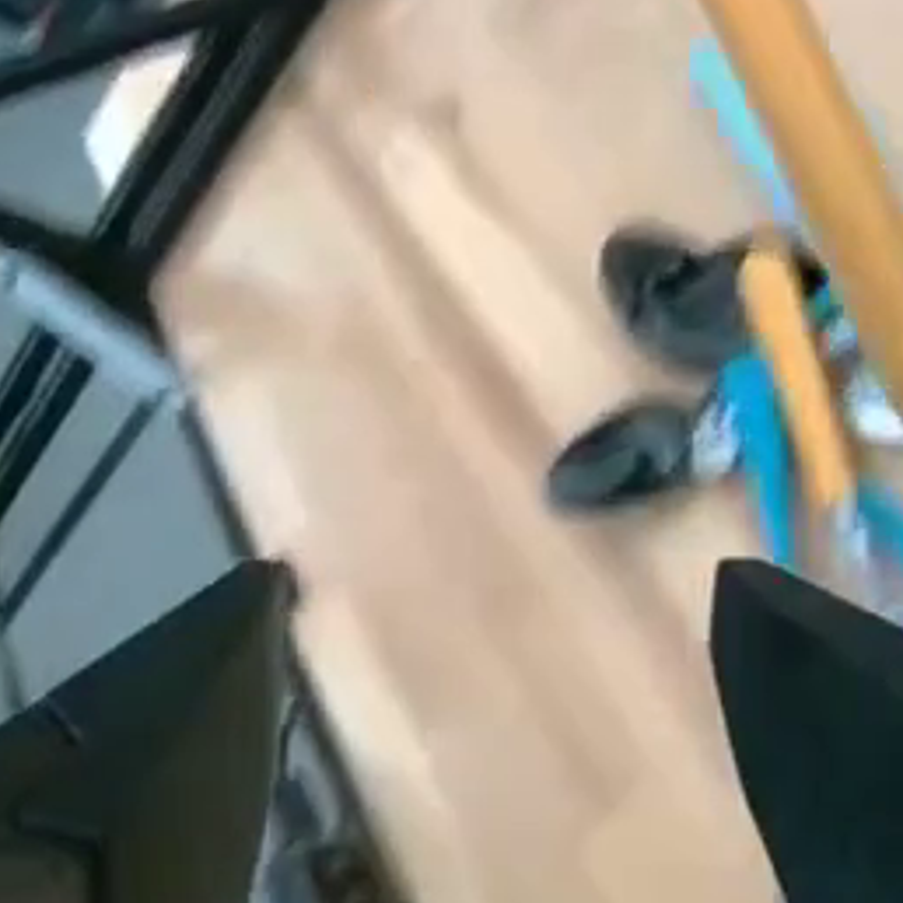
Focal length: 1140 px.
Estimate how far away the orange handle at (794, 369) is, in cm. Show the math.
Physical size ≈ 9.4 cm
Endpoints: (756, 247), (836, 504)
Apparent size = √((836 - 756)² + (504 - 247)²) = 269 px
Distance from the camera = focal length × physical size / apparent size = 1140 × 9.4 / 269 = 39.8 cm
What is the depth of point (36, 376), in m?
0.824
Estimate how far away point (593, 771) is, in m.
0.434
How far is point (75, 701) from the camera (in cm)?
7.5
